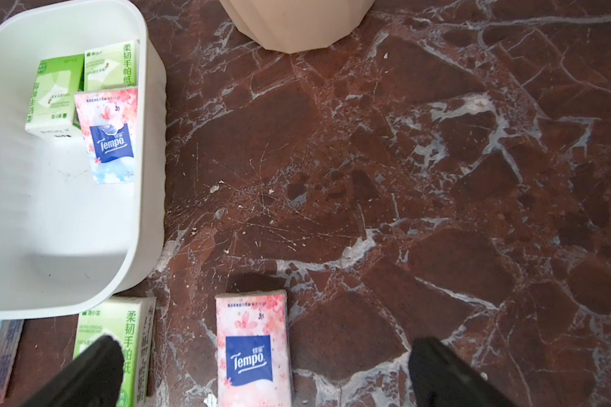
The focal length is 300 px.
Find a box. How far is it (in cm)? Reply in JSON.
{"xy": [29, 207], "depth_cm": 29.6}
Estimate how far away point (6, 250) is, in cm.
27.3
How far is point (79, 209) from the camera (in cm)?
29.0
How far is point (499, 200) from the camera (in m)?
0.241
